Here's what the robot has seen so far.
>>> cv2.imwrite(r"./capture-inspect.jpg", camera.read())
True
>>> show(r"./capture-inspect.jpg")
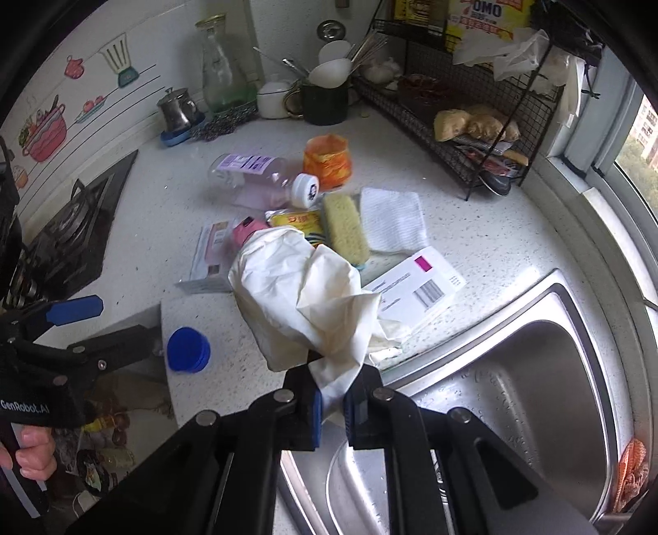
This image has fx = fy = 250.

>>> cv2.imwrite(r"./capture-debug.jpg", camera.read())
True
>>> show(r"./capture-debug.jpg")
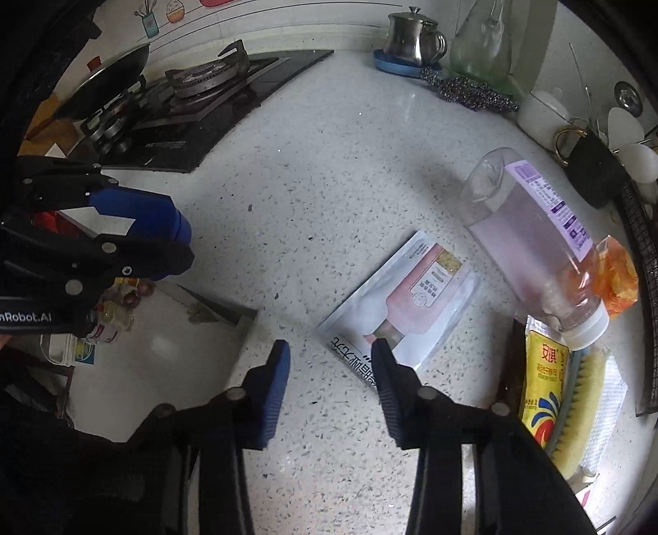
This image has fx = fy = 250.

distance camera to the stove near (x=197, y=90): 25 cm.
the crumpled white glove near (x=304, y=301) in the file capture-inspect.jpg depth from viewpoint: 10 cm.
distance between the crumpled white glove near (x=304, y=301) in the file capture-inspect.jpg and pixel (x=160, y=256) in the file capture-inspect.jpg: 27 cm.
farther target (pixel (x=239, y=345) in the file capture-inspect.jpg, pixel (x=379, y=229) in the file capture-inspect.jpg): Pixel (x=379, y=229) in the file capture-inspect.jpg.
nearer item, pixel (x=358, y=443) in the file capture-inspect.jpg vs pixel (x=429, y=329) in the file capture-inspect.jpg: Pixel (x=358, y=443) in the file capture-inspect.jpg.
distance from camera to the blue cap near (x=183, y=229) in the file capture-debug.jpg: 11 cm.
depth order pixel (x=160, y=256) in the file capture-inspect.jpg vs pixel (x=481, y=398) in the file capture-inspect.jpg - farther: Pixel (x=481, y=398) in the file capture-inspect.jpg.
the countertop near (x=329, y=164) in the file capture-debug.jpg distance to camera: 18 cm.
